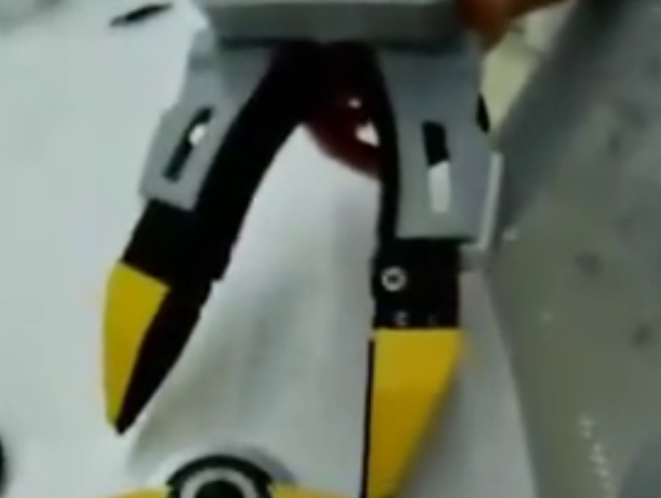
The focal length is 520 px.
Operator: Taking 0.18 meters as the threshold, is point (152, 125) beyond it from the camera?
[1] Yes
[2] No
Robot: 1
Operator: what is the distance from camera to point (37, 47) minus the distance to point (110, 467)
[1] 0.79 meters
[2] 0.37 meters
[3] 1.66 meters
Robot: 2
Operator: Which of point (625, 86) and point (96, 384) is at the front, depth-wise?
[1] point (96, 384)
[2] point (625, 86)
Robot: 1
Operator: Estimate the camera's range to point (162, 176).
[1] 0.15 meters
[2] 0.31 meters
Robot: 1
